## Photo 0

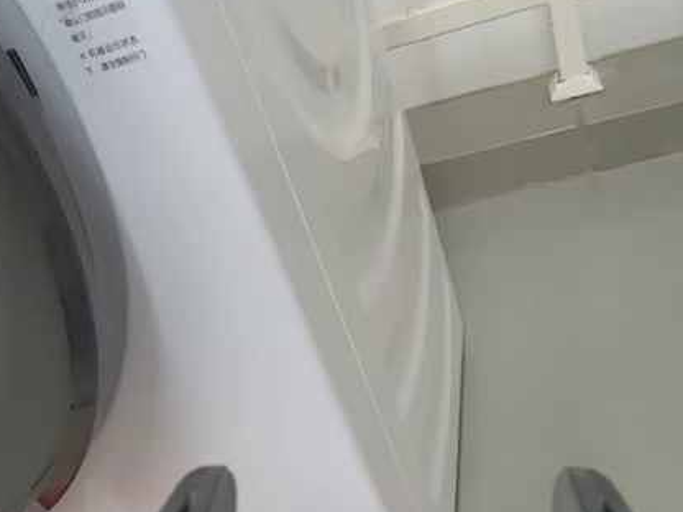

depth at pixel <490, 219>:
108.7cm
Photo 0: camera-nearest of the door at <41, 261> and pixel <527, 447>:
the door at <41, 261>
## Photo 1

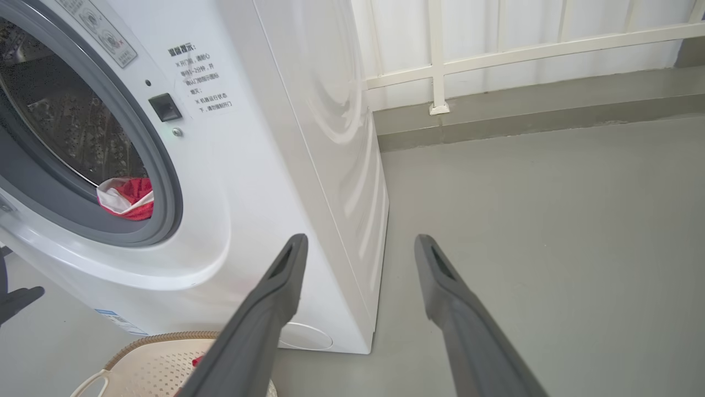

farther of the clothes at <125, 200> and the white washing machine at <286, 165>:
the clothes
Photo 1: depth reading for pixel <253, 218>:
27.9cm
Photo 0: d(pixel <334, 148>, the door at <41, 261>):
21.4cm
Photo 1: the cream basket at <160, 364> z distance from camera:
46.5cm
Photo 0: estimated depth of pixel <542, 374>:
79.8cm
